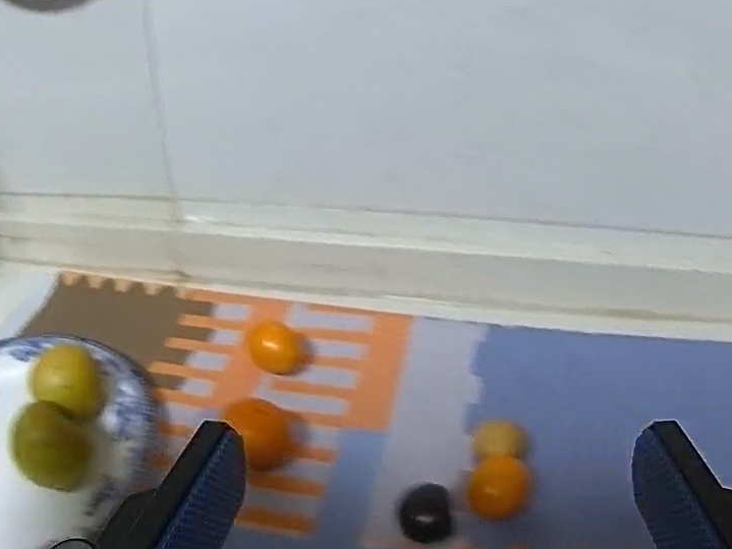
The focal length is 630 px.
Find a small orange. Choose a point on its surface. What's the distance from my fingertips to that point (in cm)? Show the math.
Where the fingertips would meet: pixel (444, 429), depth ≈ 12.9 cm
Small orange: pixel (257, 421), depth ≈ 30.9 cm
Ahead = object depth - fingertip depth = 30.9 - 12.9 = 18.0 cm
Right of the fingertips ≈ -9.6 cm
Down from the fingertips ≈ 4.9 cm
Total distance = √(ahead² + right² + down²) = √(18.0² + (-9.6)² + 4.9²) = 21.0 cm
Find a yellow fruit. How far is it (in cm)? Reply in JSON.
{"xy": [64, 375], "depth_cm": 31.1}
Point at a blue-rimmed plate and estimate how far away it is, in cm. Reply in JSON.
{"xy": [2, 523], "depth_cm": 25.8}
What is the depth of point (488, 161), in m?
0.411
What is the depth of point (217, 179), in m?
0.440
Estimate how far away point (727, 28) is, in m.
0.341
